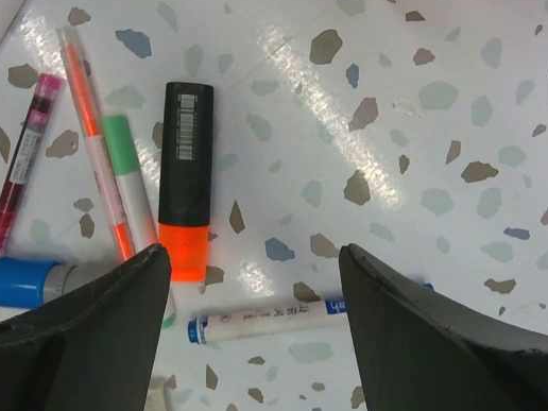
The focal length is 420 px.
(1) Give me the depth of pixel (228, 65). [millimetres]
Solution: 214 millimetres
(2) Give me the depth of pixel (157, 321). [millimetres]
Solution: 132 millimetres
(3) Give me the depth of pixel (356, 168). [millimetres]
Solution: 233 millimetres
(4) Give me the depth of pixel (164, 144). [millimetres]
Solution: 211 millimetres
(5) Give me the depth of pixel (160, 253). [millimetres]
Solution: 137 millimetres
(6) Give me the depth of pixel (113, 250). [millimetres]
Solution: 235 millimetres
